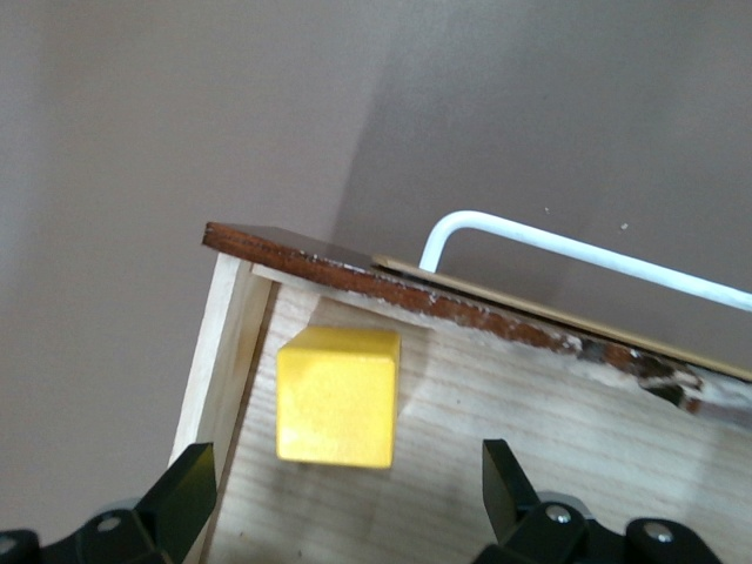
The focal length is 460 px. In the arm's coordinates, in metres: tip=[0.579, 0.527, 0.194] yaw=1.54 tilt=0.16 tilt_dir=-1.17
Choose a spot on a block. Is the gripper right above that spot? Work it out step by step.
Block: at (336, 396)
Where the gripper would land: (362, 414)
Gap right in the image ≈ -0.010 m
Gap up in the image ≈ 0.008 m
Image right, in the arm's axes = (cos(yaw), sin(yaw)) = (cos(1.54), sin(1.54)) = (0.031, 1.000)
Image up, in the arm's axes = (-sin(yaw), cos(yaw)) = (-1.000, 0.031)
Move = gap right * image right + gap up * image up = -0.010 * (0.031, 1.000) + 0.008 * (-1.000, 0.031) = (-0.008, -0.010) m
Goal = tip + move = (0.579, 0.527) + (-0.008, -0.010) = (0.571, 0.517) m
Distance to move = sqrt((-0.008)^2 + (-0.010)^2) = 0.013 m
Lined up (within 0.02 m)? 0.013 < 0.02, so yes
